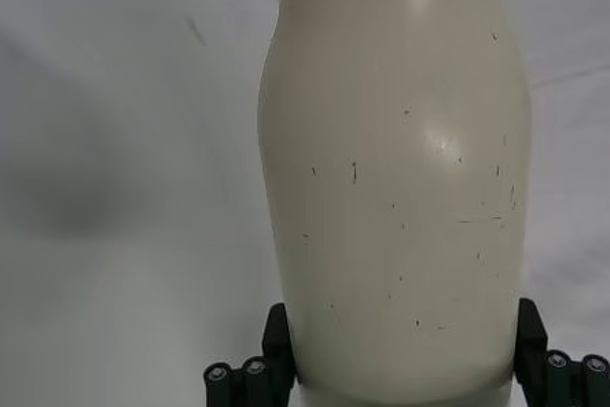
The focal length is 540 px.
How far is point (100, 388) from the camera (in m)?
0.181
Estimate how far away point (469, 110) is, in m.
0.112
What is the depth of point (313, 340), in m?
0.139
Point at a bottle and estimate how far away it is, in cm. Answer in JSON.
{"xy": [394, 107], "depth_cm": 10.8}
